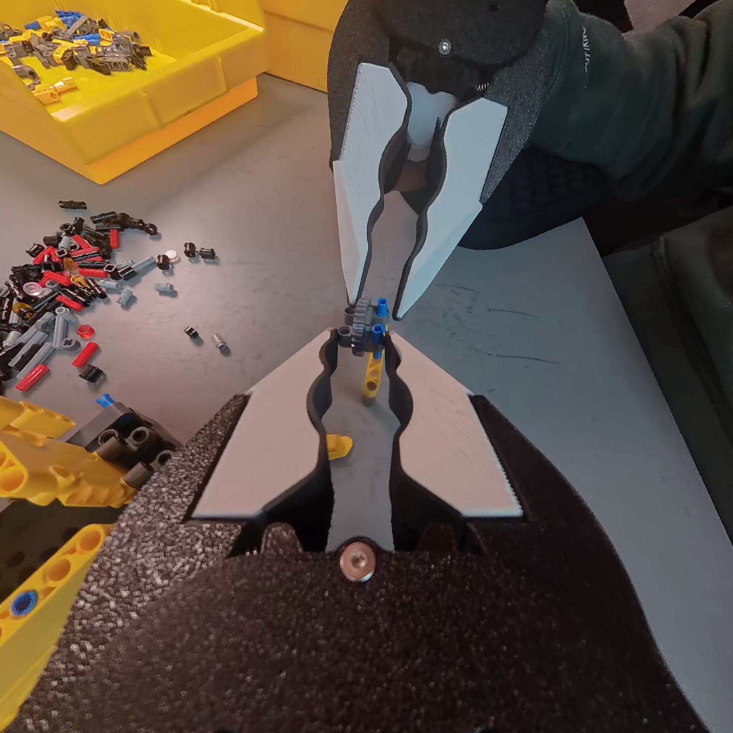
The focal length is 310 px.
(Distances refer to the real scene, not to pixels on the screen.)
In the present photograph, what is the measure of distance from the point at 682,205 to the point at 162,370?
0.458 meters

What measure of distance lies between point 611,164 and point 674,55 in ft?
0.232

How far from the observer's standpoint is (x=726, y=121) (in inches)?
9.42

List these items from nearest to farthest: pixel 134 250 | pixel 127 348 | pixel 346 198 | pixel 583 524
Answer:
pixel 583 524 → pixel 346 198 → pixel 127 348 → pixel 134 250

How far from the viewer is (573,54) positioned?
210 mm

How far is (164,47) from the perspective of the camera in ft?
1.085

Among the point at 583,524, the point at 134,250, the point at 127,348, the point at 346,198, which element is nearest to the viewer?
the point at 583,524

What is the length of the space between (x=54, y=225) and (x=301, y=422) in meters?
0.271

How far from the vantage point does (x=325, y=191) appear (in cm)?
26.2

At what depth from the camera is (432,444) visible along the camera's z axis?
3.12 inches

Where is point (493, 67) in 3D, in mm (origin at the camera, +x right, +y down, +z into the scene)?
(54, -127, 131)

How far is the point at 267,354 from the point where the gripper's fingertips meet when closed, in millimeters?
71

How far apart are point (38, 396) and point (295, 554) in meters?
0.199

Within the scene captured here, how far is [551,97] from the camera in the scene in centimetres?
22.6

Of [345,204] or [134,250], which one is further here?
[134,250]

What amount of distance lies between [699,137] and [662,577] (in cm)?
33.5

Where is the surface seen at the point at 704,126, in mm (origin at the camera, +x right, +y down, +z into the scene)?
(272, -193, 248)

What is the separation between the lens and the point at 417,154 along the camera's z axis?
0.585ft

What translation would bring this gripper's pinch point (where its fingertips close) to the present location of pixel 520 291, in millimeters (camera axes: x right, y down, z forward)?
(115, -42, 76)

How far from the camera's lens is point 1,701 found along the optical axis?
0.082 meters

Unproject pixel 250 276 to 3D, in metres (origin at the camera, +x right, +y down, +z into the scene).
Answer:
(-0.081, -0.063, 0.215)

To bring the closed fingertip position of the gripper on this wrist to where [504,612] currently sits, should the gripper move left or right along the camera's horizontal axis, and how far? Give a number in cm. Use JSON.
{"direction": "right", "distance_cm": 2.1}

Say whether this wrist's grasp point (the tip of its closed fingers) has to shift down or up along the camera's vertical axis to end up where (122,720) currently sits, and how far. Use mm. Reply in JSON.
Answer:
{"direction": "down", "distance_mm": 57}

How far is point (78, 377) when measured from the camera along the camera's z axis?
0.565 ft

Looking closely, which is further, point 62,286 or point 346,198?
point 62,286

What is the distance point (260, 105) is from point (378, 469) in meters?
0.371
